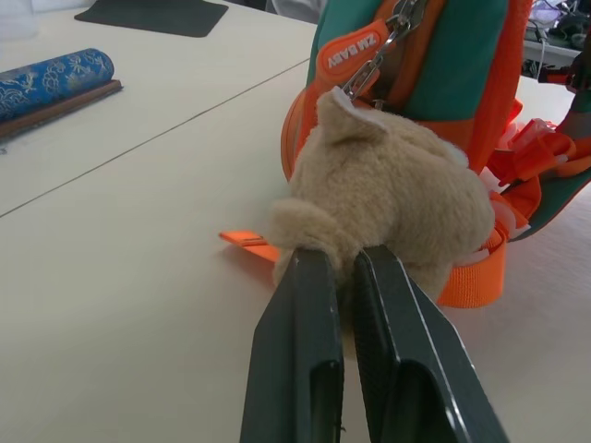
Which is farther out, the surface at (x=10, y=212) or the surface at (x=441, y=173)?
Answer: The farther one is the surface at (x=10, y=212).
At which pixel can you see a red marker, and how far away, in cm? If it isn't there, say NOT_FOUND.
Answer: NOT_FOUND
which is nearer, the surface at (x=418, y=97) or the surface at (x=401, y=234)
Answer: The surface at (x=401, y=234) is nearer the lens.
